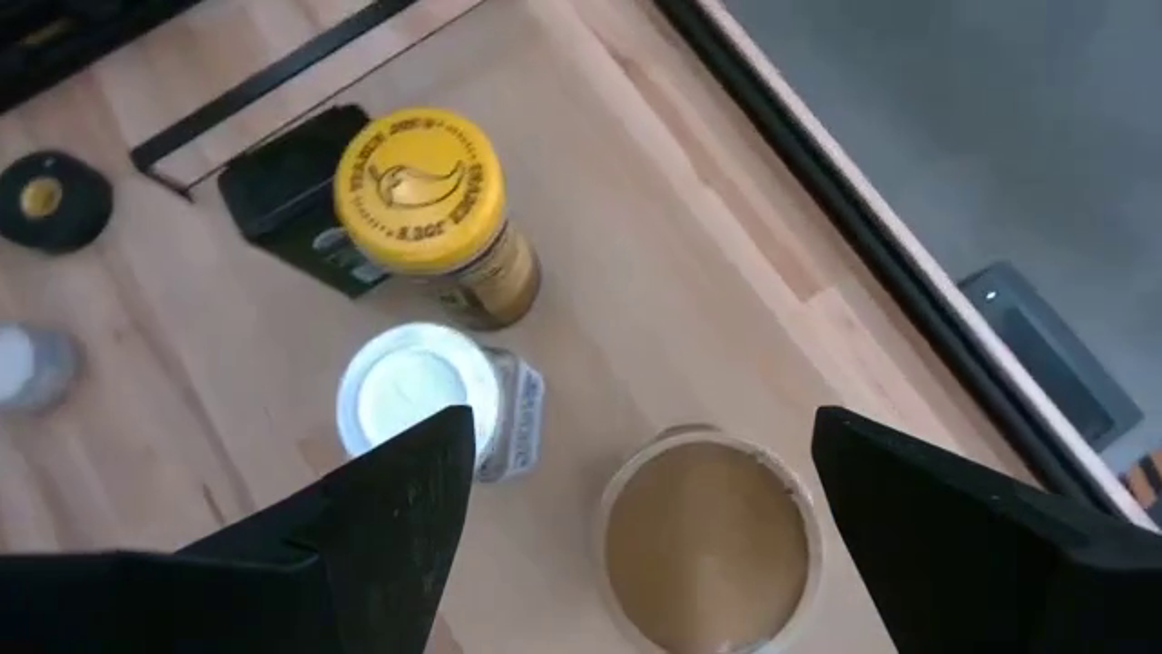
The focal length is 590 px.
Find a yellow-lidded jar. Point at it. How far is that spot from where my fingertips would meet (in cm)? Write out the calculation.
Where the fingertips would meet: at (649, 429), depth ≈ 10.9 cm
Yellow-lidded jar: at (418, 178), depth ≈ 16.6 cm
Ahead = object depth - fingertip depth = 16.6 - 10.9 = 5.7 cm
Right of the fingertips ≈ -6.0 cm
Down from the fingertips ≈ -6.1 cm
Distance = sqrt(ahead^2 + right^2 + down^2) = sqrt(5.7^2 + (-6.0)^2 + (-6.1)^2) = 10.3 cm
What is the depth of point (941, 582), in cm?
7.3
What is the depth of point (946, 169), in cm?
126.8
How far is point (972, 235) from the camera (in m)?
1.236
